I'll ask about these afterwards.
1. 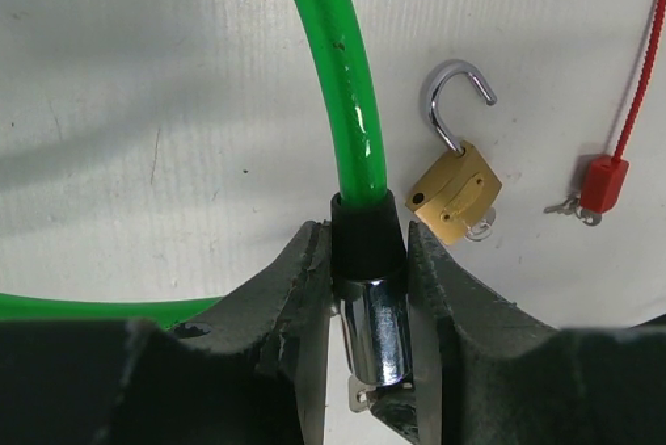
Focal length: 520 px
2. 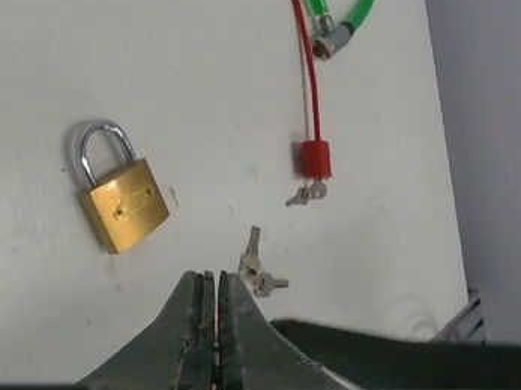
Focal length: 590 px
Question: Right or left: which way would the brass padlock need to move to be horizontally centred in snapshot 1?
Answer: left

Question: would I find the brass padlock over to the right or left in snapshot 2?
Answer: left

